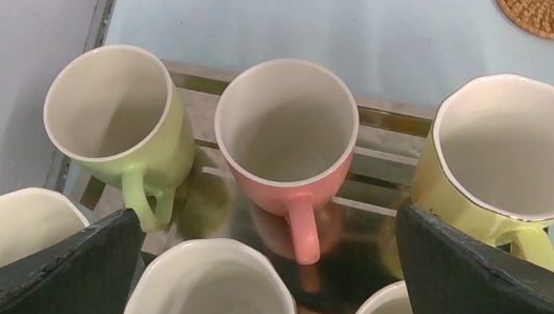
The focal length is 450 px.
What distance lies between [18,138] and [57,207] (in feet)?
0.59

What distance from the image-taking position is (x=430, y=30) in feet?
1.31

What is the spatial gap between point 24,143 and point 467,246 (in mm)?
393

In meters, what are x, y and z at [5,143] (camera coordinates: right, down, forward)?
(-0.226, -0.011, 0.371)

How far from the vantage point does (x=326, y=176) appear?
0.793 feet

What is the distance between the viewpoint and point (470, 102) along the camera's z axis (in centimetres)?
25.6

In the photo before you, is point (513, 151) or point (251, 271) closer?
point (251, 271)

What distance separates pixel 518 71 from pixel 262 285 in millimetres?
279

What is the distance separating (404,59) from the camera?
38.8 centimetres

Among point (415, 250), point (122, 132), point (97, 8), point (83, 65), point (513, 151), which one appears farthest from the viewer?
point (97, 8)

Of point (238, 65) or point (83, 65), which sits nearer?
point (83, 65)

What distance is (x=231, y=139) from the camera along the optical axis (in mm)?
281

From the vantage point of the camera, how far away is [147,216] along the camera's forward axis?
0.868 ft

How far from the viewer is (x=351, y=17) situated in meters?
0.41

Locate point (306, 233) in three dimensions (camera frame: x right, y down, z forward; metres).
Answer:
(0.016, 0.042, 0.247)

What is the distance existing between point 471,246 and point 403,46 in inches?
12.47

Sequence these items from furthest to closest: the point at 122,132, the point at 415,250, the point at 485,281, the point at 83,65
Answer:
the point at 122,132, the point at 83,65, the point at 415,250, the point at 485,281

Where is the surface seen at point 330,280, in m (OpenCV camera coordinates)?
(0.038, 0.088, 0.321)

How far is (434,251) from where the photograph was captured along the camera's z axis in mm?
116

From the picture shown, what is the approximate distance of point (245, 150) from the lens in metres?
0.31

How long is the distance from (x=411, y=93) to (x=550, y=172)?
0.484 ft

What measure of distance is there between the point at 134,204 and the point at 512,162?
22.5 cm
